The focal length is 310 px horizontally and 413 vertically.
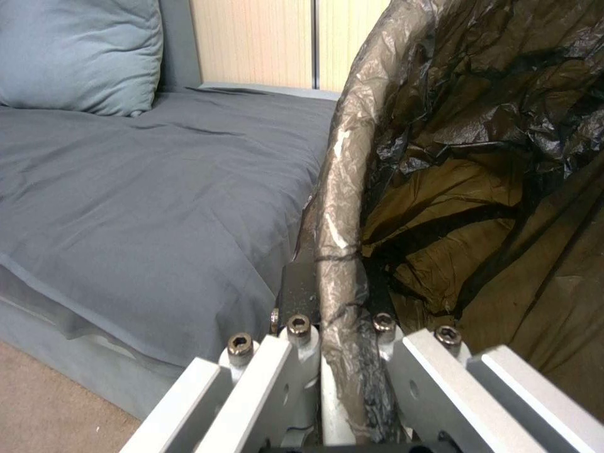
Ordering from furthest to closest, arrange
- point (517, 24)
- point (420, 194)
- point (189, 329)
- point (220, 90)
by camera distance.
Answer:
point (220, 90) > point (189, 329) > point (420, 194) > point (517, 24)

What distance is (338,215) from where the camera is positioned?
10.6 centimetres

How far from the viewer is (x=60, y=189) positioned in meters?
0.524

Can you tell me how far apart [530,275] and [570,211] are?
0.035 metres

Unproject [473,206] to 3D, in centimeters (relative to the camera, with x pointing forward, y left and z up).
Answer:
(18.8, -10.6, 1.1)

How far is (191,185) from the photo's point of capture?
52.0 centimetres

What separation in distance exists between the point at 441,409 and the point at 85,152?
75.9 centimetres

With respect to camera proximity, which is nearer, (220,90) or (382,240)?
(382,240)

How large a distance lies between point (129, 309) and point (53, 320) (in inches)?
6.23

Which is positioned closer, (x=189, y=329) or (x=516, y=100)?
(x=516, y=100)

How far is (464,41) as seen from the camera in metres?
0.129

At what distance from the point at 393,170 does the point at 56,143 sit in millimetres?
785

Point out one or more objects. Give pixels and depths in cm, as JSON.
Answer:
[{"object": "black plastic liner", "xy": [479, 189], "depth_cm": 18.4}]

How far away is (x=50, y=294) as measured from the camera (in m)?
0.396

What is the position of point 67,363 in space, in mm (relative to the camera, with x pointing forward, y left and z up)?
(594, 451, -193)

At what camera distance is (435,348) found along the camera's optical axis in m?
0.084

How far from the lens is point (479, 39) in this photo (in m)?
0.130

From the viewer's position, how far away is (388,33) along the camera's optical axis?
0.112 m
